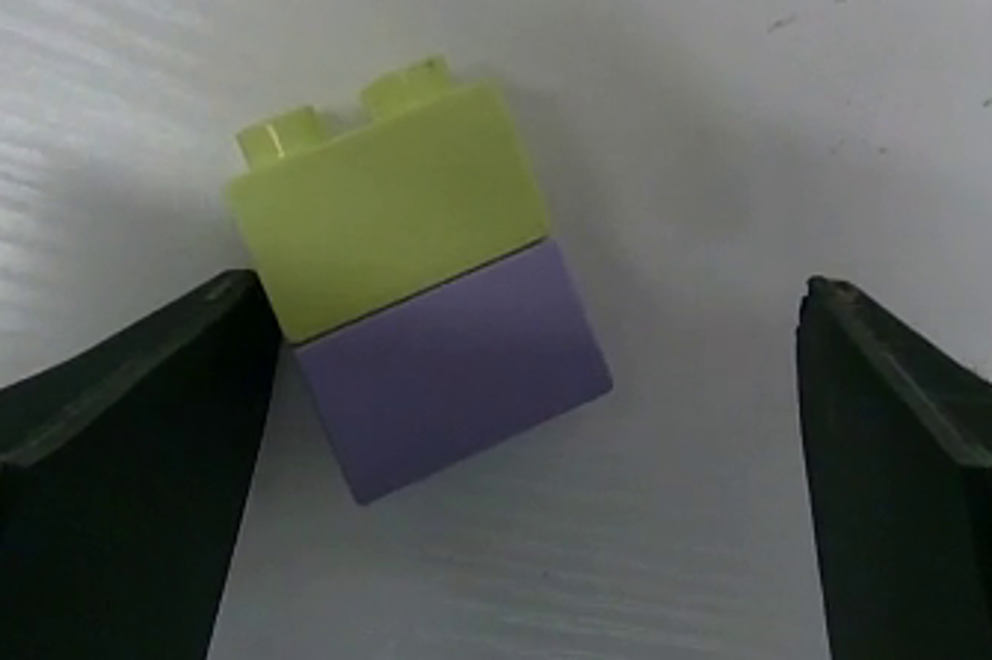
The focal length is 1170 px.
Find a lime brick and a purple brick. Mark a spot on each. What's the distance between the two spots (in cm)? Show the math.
Lime brick: at (356, 217), depth ≈ 13.3 cm
Purple brick: at (454, 371), depth ≈ 13.5 cm
Gap in the image plane ≈ 2.1 cm
Depth gap = 13.5 - 13.3 = 0.2 cm
Distance = √(gap in the image plane² + depth gap²) = √(2.1² + 0.2²) = 2.1 cm
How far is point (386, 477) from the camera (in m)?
0.135
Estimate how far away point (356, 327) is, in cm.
13.3
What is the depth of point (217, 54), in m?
0.150
